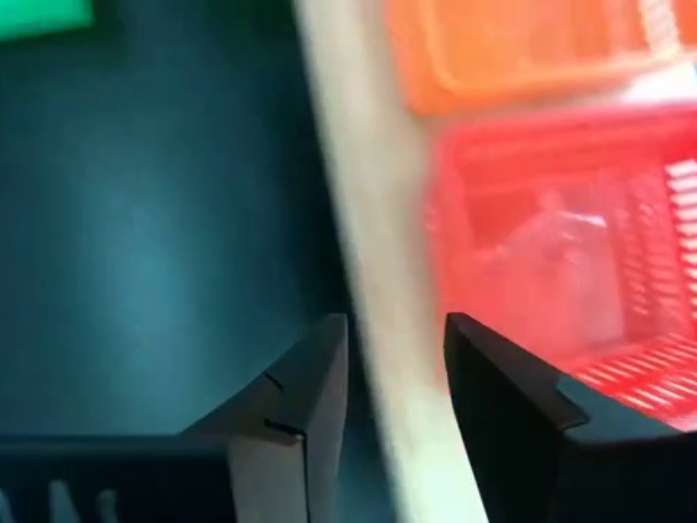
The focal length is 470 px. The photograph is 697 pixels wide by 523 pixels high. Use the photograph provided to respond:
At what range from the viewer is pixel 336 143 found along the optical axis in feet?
0.657

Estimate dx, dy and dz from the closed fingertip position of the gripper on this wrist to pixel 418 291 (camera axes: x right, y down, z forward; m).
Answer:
(0.016, -0.005, 0.091)

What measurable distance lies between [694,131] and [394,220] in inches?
5.42

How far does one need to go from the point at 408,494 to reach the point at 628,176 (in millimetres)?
181

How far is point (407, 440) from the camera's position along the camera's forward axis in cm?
19.8

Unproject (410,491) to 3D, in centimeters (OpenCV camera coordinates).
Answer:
(2.6, 9.7, 19.7)

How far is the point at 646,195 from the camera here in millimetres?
226

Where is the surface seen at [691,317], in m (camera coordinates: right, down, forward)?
(0.167, 0.027, 0.221)

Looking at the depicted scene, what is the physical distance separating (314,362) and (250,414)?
0.059 feet

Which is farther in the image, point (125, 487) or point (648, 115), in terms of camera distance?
point (648, 115)

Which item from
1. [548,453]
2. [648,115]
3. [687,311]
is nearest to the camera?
[548,453]

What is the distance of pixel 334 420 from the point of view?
3.25 inches

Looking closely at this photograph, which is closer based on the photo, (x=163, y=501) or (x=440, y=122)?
(x=163, y=501)

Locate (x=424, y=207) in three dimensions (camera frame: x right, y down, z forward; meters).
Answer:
(0.033, -0.024, 0.203)

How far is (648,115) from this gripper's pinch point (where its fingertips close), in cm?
14.7

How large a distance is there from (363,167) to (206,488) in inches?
6.93

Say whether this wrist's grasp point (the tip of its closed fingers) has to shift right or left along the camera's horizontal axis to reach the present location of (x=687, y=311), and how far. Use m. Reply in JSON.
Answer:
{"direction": "right", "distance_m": 0.151}

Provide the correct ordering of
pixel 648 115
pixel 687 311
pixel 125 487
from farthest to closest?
1. pixel 687 311
2. pixel 648 115
3. pixel 125 487

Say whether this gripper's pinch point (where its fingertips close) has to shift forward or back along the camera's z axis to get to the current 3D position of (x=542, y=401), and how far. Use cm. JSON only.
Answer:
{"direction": "back", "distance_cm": 4.4}

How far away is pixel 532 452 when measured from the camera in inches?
2.54

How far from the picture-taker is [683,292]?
0.222m

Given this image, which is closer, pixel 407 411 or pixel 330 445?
pixel 330 445

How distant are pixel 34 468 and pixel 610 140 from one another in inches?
8.63

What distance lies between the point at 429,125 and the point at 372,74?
3.3 cm

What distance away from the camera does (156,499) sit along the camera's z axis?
0.035m

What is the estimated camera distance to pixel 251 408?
0.064m

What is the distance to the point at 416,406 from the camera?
0.650 ft
